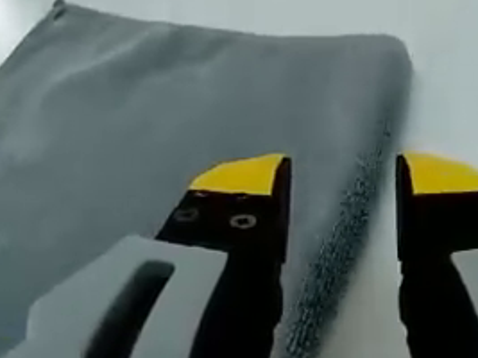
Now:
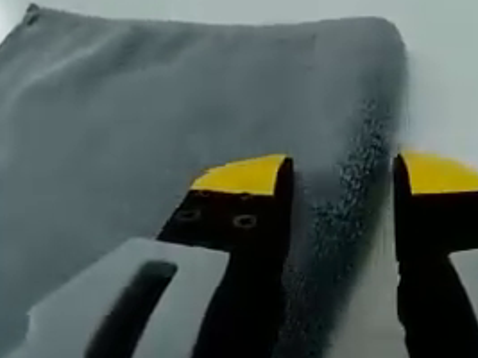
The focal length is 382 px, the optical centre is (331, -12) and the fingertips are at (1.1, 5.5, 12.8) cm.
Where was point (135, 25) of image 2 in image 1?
[168, 26]
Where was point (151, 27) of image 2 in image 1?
[180, 30]
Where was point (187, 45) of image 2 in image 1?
[216, 50]
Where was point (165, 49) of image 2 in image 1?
[200, 52]
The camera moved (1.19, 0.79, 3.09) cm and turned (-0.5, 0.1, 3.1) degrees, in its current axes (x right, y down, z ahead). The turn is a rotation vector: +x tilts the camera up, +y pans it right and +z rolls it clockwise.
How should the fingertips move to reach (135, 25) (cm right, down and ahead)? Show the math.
Match in image 1: (168, 26)
Lens distortion: too large to triangulate
Depth ≈ 23.7 cm
Right of the camera ≈ -13.5 cm
Down from the camera ≈ 2.6 cm
From the fingertips = (right, down, depth) - fingertips = (-13.5, 2.6, 23.7) - (1.1, 5.5, 12.8) = (-14.6, -2.9, 10.9) cm
Between the fingers? no
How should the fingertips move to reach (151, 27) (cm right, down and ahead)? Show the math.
Match in image 1: (180, 30)
Lens distortion: too large to triangulate
Depth ≈ 22.9 cm
Right of the camera ≈ -11.8 cm
Down from the camera ≈ 2.6 cm
From the fingertips = (right, down, depth) - fingertips = (-11.8, 2.6, 22.9) - (1.1, 5.5, 12.8) = (-12.9, -2.9, 10.1) cm
Between the fingers? no
